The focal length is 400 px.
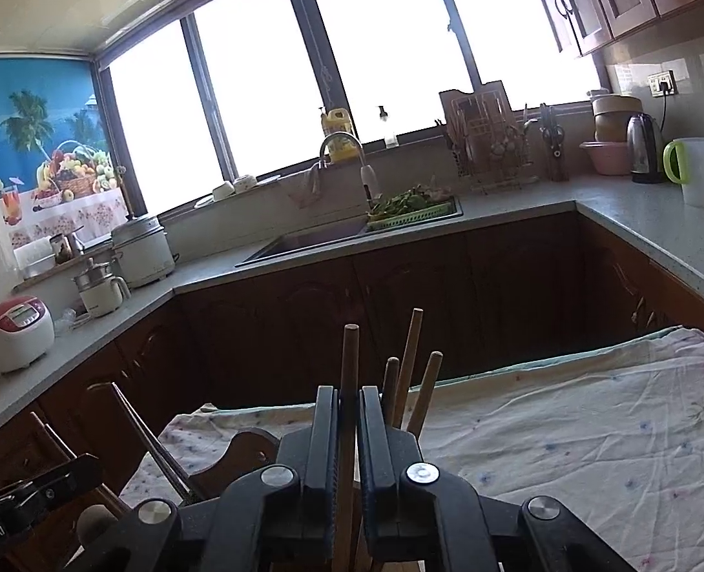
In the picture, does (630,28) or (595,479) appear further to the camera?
(630,28)

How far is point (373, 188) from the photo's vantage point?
153.1cm

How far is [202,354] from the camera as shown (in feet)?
4.857

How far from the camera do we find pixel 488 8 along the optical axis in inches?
56.66

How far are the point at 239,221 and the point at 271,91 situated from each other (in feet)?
2.256

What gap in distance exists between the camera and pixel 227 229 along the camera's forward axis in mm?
1892

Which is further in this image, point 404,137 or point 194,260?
point 194,260

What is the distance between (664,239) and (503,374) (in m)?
0.463

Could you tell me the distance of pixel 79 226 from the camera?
1691mm

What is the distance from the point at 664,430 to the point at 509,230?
2.852ft

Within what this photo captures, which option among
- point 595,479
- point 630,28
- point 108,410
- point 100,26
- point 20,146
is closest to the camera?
point 595,479

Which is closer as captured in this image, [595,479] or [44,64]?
[595,479]

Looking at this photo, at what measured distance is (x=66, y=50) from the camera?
1.577 metres

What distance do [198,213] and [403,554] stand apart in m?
2.055

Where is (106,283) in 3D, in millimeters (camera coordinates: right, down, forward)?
(-928, -13, 1307)

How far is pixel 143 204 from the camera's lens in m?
2.134

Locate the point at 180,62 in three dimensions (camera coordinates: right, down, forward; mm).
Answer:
(-941, -1250, 1809)

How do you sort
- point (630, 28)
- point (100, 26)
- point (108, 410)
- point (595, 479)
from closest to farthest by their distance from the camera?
point (595, 479), point (630, 28), point (108, 410), point (100, 26)

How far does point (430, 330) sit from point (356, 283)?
0.911 ft

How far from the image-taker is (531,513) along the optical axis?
0.065 metres

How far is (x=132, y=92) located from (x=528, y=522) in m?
2.595

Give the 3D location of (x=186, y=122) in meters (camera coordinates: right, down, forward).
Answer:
(-0.905, -0.911, 1.936)

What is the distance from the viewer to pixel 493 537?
0.208ft
